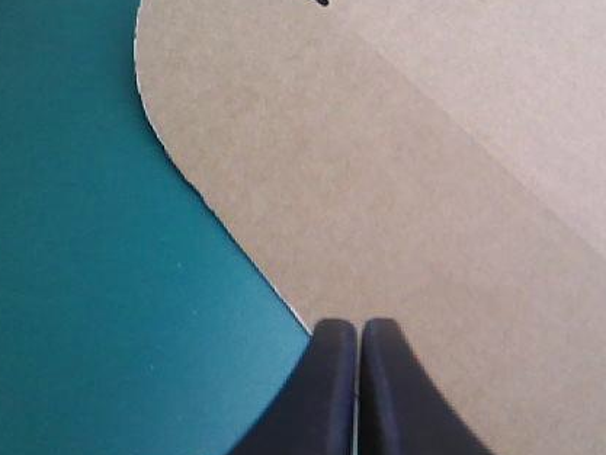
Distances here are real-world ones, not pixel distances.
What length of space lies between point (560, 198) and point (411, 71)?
0.094m

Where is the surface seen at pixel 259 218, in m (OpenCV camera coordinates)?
(-0.018, -0.004, 0.305)

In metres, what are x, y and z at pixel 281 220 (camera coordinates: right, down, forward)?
(-0.009, -0.003, 0.304)

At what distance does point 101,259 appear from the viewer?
304 mm

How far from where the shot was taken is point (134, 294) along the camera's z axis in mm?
295

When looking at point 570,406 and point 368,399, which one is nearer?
point 368,399

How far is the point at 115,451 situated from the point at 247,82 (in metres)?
0.171

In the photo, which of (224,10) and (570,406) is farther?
(224,10)

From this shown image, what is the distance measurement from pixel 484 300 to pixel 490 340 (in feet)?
0.054

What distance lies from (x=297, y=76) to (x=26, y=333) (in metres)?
0.161

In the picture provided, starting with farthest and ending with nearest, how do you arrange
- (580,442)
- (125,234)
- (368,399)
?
(125,234) > (580,442) > (368,399)

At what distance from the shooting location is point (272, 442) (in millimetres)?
83

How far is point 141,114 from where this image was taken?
338 mm

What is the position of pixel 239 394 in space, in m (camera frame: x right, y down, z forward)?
(-0.023, 0.062, 0.273)

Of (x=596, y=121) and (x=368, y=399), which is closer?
(x=368, y=399)

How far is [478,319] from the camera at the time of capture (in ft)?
0.918

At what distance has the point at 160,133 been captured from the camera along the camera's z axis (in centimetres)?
33.0

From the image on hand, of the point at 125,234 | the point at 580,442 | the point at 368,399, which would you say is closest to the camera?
the point at 368,399

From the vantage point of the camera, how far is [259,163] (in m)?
0.319

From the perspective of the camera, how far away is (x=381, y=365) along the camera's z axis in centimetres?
10.1

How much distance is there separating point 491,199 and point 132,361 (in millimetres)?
159

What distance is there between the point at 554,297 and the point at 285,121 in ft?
0.460

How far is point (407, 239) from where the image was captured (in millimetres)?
297
